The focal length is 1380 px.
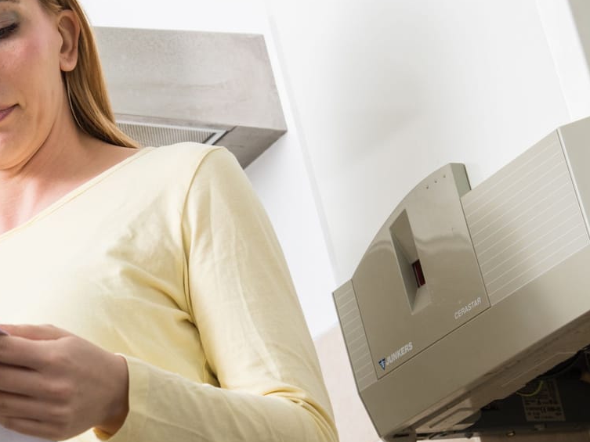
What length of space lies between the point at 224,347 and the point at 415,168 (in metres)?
0.44

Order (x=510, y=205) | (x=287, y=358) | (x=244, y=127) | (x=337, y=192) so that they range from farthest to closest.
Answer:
(x=244, y=127)
(x=337, y=192)
(x=510, y=205)
(x=287, y=358)

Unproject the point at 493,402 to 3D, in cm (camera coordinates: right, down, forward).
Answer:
(22, 20, 156)

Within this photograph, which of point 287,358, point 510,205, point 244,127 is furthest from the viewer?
point 244,127

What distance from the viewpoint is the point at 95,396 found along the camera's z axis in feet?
3.02

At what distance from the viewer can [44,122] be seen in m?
1.30

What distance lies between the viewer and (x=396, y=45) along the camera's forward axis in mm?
1538

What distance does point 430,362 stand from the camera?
1435 mm

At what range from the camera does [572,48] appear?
1.28 metres

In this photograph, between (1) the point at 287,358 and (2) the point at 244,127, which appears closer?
(1) the point at 287,358

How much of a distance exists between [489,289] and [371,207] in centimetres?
25

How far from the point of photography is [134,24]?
2.37 m

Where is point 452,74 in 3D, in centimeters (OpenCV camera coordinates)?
(16, -15, 147)

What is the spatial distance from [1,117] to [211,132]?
0.72 metres

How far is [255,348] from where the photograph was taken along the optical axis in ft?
3.67

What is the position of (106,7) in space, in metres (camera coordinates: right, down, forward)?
(-0.34, -0.38, 2.46)

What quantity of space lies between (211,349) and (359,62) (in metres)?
0.56

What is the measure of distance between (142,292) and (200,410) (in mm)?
196

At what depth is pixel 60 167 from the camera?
1311mm

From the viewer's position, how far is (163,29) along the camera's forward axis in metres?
2.13

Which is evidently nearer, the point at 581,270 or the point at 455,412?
the point at 581,270

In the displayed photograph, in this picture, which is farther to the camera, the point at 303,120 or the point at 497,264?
the point at 303,120

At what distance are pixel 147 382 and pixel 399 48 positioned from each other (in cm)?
68
